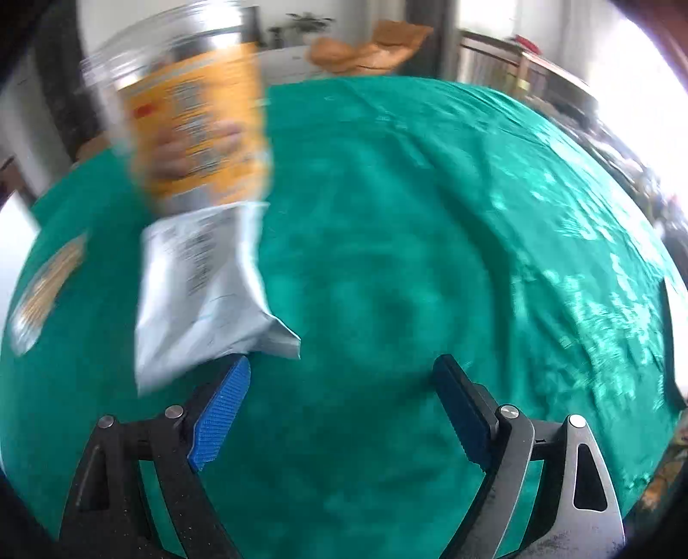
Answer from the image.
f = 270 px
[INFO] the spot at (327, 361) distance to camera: 11.8cm
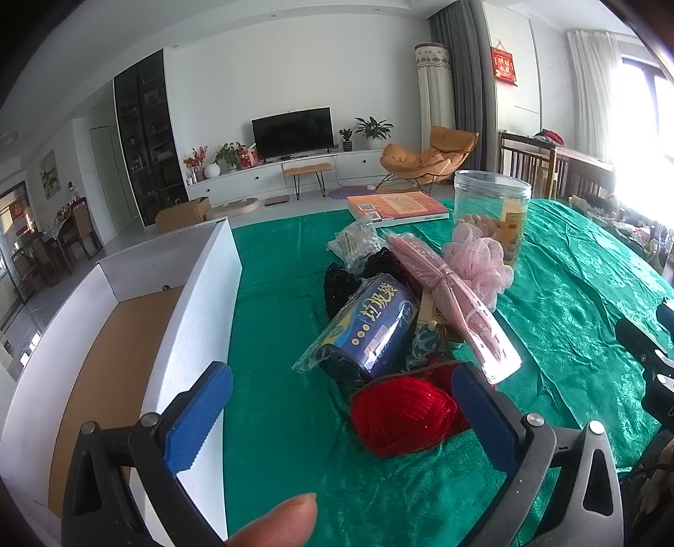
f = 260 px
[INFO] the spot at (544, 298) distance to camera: 28.6cm
